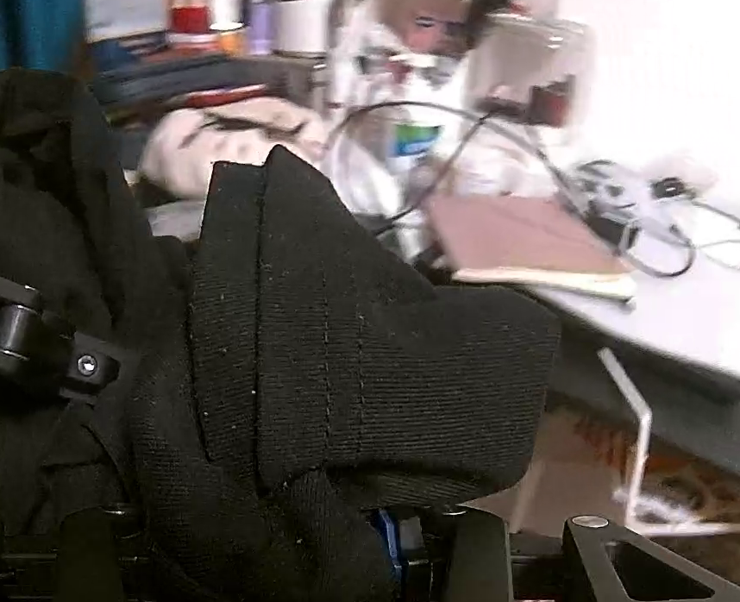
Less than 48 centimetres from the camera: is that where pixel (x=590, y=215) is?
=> No.
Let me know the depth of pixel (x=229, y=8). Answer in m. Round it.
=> 0.95 metres.
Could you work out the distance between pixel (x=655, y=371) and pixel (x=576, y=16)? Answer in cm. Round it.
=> I'd say 61 centimetres.
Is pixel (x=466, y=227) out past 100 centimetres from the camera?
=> No.
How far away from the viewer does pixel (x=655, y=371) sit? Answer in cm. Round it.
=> Somewhere near 52 centimetres.
